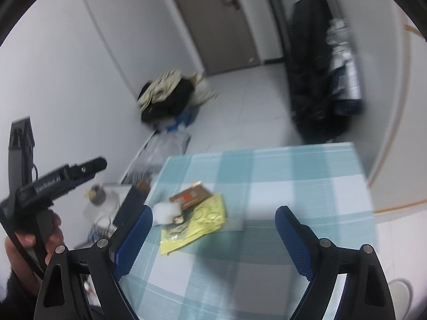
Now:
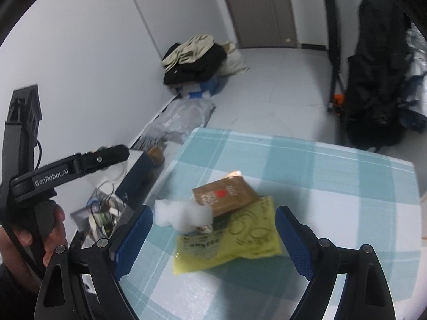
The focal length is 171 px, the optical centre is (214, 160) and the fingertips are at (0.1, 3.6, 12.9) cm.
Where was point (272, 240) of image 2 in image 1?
[221, 219]
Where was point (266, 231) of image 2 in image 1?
[217, 213]
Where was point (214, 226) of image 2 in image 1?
[185, 218]
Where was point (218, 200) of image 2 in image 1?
[185, 201]
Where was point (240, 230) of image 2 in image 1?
[199, 216]
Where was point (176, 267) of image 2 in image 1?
[161, 249]
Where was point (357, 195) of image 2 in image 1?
[291, 180]
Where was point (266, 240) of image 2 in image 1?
[217, 220]
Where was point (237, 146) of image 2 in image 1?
[198, 164]
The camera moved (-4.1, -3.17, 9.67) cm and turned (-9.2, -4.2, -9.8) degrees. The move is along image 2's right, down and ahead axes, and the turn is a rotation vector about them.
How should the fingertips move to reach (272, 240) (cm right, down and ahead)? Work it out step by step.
Same point in image 1: (221, 219)
Lens distortion: too large to triangulate
Depth ≈ 14.9 cm
Right of the camera ≈ 5.7 cm
Down from the camera ≈ 8.0 cm
From the fingertips = (right, down, depth) - fingertips = (5.7, 8.0, 14.9) - (0.1, 3.6, 12.9) = (5.6, 4.4, 2.0) cm
Between the fingers? no
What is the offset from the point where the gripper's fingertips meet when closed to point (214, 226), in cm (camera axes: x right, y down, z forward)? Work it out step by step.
Same point in image 1: (185, 218)
Lens distortion: small
With the camera's turn undone = (185, 218) rotated by (9.2, 4.2, 9.8) degrees = (192, 184)
Shift in y = 184 - 226 = -42 px
Pixels from centre = 184 - 160 = 24 px
Depth = (focal length * move down - pixels from centre * move ahead) / shift = (171 * (-3.17) - 24 * 9.67) / (-42) = (-542.07 - 232.08) / (-42) = -774.15 / (-42) = 18.4 cm
Right of the camera ≈ 0.0 cm
Down from the camera ≈ 7.5 cm
From the fingertips = (right, down, depth) - fingertips = (0.0, 7.5, 18.4) - (0.1, 3.6, 12.9) = (-0.1, 3.9, 5.5) cm
Between the fingers? no
